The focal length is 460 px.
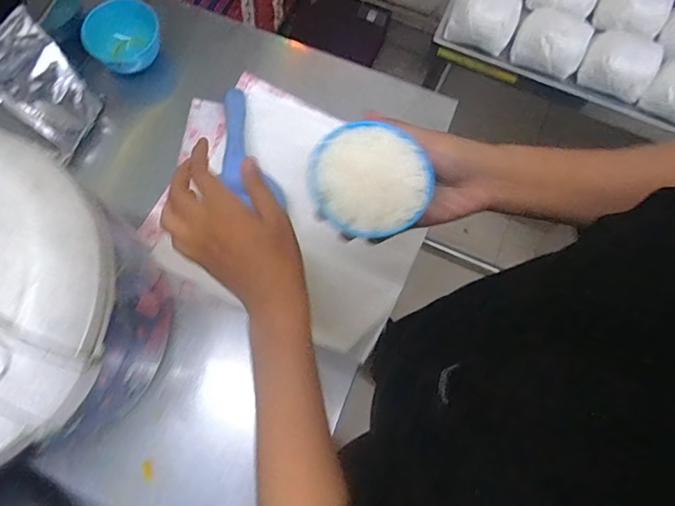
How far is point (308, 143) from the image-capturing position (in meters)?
0.56

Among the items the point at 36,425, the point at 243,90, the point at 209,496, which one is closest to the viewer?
the point at 36,425

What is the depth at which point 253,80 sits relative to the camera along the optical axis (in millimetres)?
580

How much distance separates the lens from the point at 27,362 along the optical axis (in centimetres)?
25.4

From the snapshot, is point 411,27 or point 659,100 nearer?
point 659,100

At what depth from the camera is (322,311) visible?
509mm

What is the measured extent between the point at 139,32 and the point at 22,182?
1.211 ft

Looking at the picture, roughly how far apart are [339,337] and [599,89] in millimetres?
459

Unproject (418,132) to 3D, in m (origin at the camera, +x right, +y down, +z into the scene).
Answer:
(0.061, -0.093, 0.364)

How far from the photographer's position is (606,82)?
610mm

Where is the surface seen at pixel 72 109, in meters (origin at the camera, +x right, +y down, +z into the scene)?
(-0.311, -0.168, 0.514)

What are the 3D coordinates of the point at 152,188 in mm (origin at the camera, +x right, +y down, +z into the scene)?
(-252, -88, 605)

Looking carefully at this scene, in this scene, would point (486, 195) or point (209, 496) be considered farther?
point (209, 496)

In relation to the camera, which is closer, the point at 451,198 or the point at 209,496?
the point at 451,198

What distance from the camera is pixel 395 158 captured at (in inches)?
13.78

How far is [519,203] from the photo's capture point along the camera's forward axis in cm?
38.4

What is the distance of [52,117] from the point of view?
49.7cm

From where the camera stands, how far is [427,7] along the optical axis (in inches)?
57.40

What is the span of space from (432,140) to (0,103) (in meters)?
0.44

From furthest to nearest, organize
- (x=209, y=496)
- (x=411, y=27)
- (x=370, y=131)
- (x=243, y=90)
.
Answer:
(x=411, y=27) > (x=243, y=90) > (x=209, y=496) > (x=370, y=131)

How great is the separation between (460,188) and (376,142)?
3.18 inches

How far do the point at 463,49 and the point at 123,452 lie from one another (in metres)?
0.64

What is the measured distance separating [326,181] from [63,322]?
0.666ft
